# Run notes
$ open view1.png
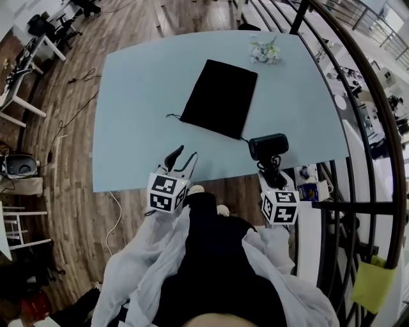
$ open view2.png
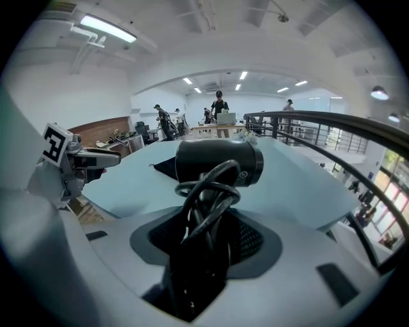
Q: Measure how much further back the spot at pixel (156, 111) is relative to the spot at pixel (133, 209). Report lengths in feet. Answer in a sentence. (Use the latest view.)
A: Along the optical axis, the spot at pixel (156, 111) is offset behind the spot at pixel (133, 209) by 11.9 feet.
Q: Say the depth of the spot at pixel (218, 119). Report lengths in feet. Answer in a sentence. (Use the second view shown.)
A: Seen from the camera, the spot at pixel (218, 119) lies at a depth of 6.8 feet.
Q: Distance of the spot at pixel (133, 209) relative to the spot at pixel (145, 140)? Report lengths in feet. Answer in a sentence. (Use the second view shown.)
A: The direct distance between the spot at pixel (145, 140) and the spot at pixel (133, 209) works out to 11.6 feet.
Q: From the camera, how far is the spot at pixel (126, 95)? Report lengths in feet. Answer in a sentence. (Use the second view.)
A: The distance from the camera to the spot at pixel (126, 95) is 7.3 feet.
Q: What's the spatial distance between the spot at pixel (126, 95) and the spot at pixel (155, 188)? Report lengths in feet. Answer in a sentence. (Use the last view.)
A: The spot at pixel (126, 95) and the spot at pixel (155, 188) are 12.4 feet apart.
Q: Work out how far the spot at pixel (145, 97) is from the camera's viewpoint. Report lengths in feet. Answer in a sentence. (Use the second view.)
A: The spot at pixel (145, 97) appears at a camera distance of 9.9 feet.
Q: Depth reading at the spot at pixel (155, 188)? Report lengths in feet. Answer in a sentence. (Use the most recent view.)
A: Along the camera's viewing axis, the spot at pixel (155, 188) is 0.9 feet out.
